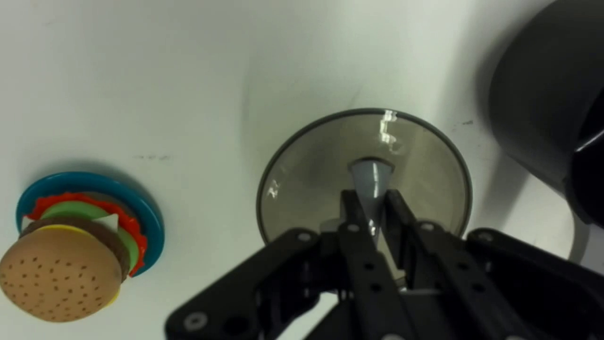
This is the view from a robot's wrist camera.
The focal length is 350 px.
How much farther from the viewer is the lid at (x=315, y=193) than the spot at (x=428, y=304)? Answer in millimeters. Answer in a sentence. The camera's distance to the lid at (x=315, y=193) is greater than its distance to the spot at (x=428, y=304) by 93 millimeters.
In terms of distance from the camera, does the spot at (x=113, y=22) exceed the spot at (x=222, y=181)? Yes or no? No.
How much distance separates the camera from the spot at (x=68, y=227)? Answer in millimeters. Answer in a sentence. The spot at (x=68, y=227) sits 205 millimeters from the camera.
Estimate the camera's range to the spot at (x=132, y=241). Answer in millimeters. Answer in a sentence. Relative to the camera, the spot at (x=132, y=241) sits at a depth of 240 millimeters.
Tell me how far into the scene the spot at (x=55, y=189) sits, measured from the camera. Answer in millimeters. Answer in a sentence. The depth of the spot at (x=55, y=189) is 232 millimeters.
